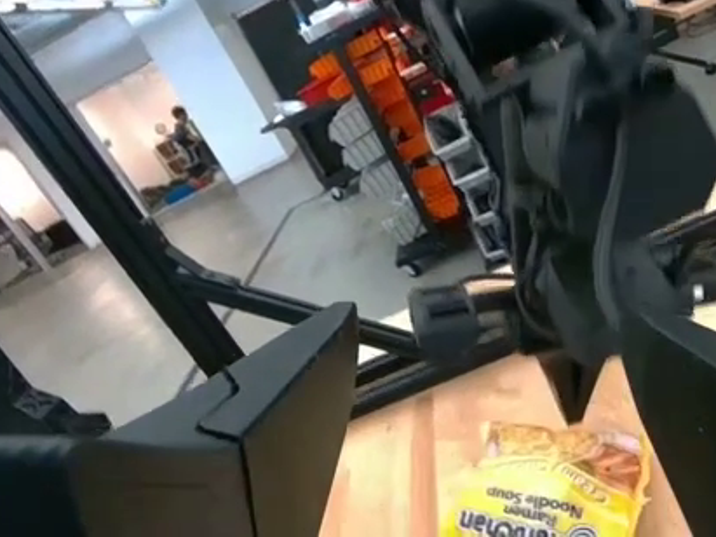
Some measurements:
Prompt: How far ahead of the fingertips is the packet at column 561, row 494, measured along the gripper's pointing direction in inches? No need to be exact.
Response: 9in ahead.

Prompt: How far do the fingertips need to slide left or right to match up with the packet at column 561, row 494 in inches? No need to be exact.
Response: 3in right to line up with the packet at column 561, row 494.

